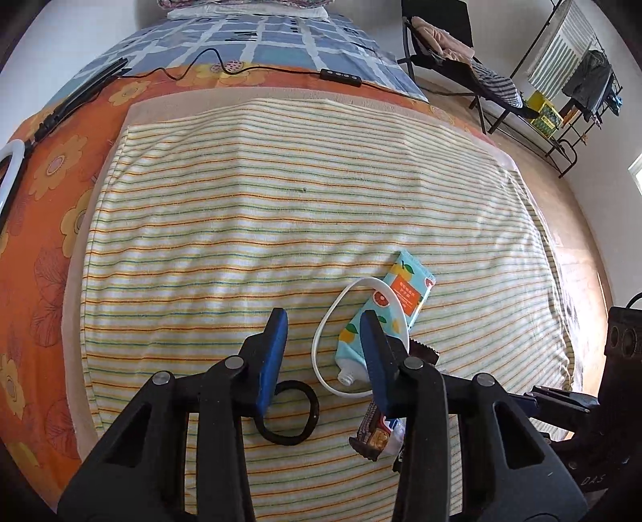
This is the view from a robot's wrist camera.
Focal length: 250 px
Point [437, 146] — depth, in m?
0.269 m
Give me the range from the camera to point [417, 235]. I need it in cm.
19.7 cm
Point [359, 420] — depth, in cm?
12.6 cm
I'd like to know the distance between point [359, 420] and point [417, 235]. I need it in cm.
14.9 cm
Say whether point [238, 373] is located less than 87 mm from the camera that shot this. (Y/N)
Y
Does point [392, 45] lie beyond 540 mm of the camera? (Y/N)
Y
